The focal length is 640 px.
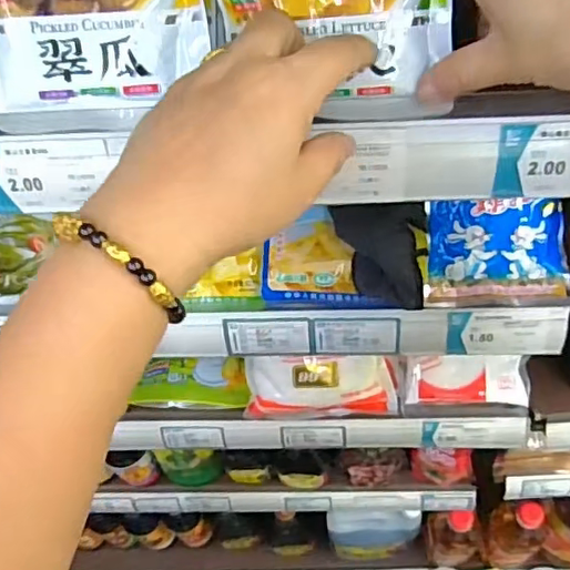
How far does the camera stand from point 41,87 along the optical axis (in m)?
0.299

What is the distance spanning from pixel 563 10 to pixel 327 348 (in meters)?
0.289

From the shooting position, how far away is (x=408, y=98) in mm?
301

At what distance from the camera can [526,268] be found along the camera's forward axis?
43.2cm

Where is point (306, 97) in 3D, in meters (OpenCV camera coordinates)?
(0.008, -0.070, 0.240)

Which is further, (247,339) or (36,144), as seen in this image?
(247,339)

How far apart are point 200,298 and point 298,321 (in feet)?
0.238

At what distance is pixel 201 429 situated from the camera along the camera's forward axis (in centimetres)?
63.6

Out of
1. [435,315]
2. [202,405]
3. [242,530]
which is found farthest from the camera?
[242,530]

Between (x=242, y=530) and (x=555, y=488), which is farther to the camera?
(x=242, y=530)

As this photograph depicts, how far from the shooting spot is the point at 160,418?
636 millimetres

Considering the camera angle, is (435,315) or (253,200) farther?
(435,315)

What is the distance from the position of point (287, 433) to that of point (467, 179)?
1.255 feet

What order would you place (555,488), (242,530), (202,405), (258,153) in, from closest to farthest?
(258,153), (202,405), (555,488), (242,530)

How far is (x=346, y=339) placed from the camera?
46.3 centimetres

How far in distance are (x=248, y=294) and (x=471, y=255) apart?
0.516 feet

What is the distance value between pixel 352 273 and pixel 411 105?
0.547ft

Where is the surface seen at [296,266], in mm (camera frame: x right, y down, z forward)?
(9, -13, 454)

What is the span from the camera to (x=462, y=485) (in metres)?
0.833

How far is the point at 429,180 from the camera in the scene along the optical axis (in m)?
0.315

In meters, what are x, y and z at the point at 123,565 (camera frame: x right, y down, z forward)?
(-0.287, 0.502, 1.140)

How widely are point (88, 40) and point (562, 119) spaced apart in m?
0.219

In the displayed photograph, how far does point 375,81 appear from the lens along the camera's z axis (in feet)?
0.984
